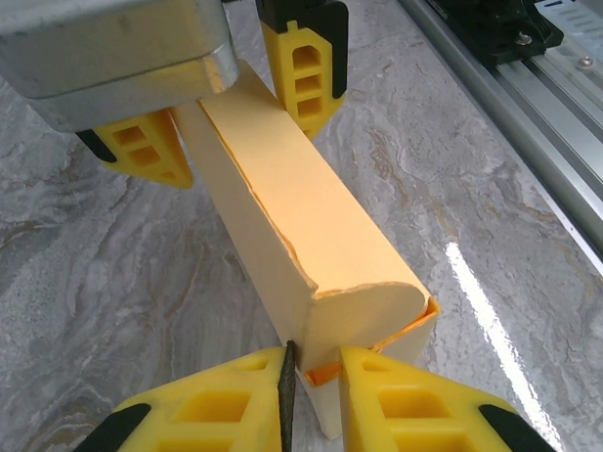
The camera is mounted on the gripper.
nearest pick (pixel (578, 192), pixel (537, 367)): pixel (537, 367)
which nearer pixel (360, 248) vs pixel (561, 61): pixel (360, 248)
camera-to-pixel (123, 138) distance: 150 millimeters
distance from camera to pixel (581, 241): 215 millimeters
depth reading for pixel (239, 304): 223 millimeters
